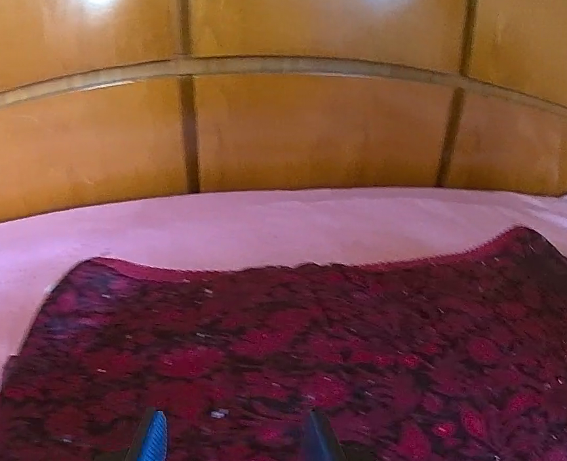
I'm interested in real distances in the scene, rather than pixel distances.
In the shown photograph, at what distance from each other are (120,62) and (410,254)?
0.38m

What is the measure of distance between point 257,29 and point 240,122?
12.3 cm

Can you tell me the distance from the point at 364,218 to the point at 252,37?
0.25 m

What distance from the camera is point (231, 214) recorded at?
40.6 centimetres

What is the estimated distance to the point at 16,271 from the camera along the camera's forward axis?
0.31 metres

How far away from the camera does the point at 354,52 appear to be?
49.1 cm

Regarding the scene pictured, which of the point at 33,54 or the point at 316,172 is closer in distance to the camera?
the point at 33,54

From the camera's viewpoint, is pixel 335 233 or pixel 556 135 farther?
pixel 556 135

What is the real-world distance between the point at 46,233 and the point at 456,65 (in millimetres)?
581

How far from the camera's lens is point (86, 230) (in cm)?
37.7

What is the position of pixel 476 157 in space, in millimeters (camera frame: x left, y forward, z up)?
(-318, 613, 134)

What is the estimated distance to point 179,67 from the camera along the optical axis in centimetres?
44.9

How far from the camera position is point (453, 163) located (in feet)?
2.00

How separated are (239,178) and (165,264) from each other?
236mm

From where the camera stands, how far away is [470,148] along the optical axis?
1.978 feet

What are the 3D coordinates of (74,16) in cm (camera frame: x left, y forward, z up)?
(22.6, 38.1, 26.6)

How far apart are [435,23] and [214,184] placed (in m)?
0.39

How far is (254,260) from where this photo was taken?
33.1 cm

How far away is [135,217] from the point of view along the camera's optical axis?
40.4cm

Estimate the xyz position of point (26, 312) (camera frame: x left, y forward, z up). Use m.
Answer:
(0.197, 0.261, -0.055)

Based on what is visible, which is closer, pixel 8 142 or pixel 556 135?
pixel 8 142
